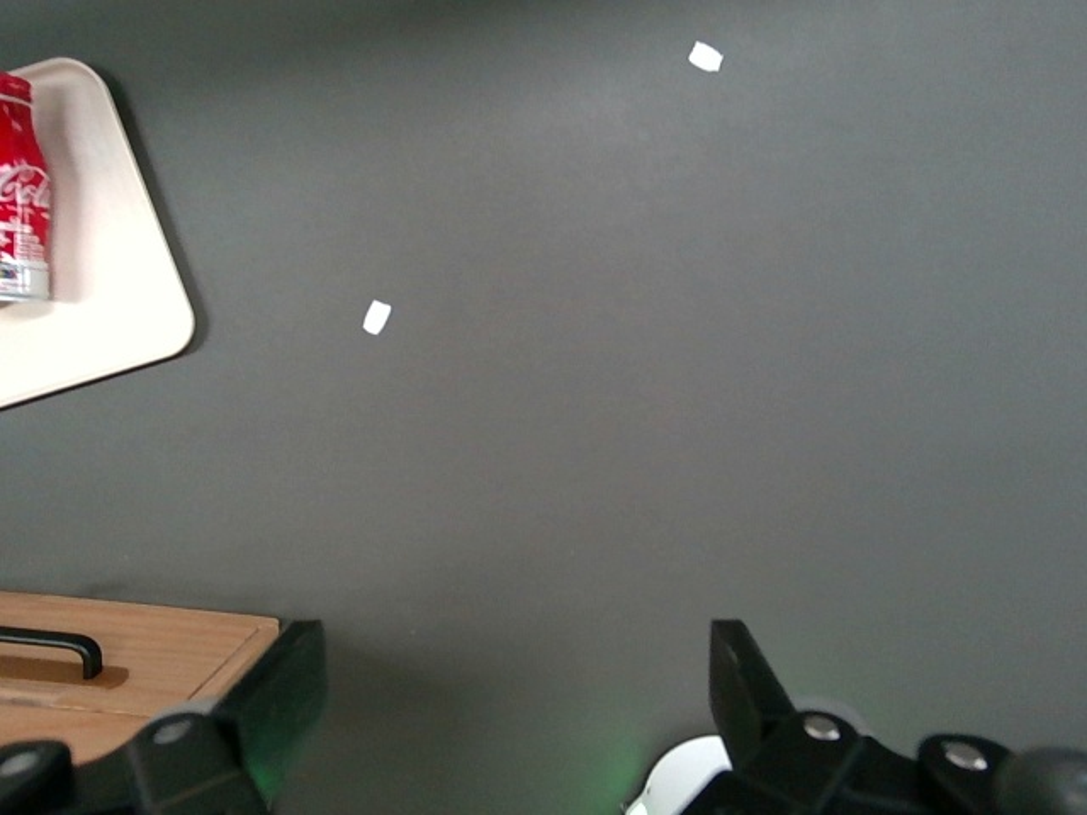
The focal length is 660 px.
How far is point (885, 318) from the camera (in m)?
0.619
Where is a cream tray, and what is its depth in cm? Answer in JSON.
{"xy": [102, 289], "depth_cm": 59.6}
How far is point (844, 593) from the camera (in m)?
0.655
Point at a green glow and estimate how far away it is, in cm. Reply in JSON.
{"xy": [608, 775], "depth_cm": 67.8}
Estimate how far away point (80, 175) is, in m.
0.583
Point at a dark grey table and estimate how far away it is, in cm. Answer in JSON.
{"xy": [680, 427], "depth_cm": 62.8}
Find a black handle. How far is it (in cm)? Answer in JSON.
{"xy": [90, 652], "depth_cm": 52.3}
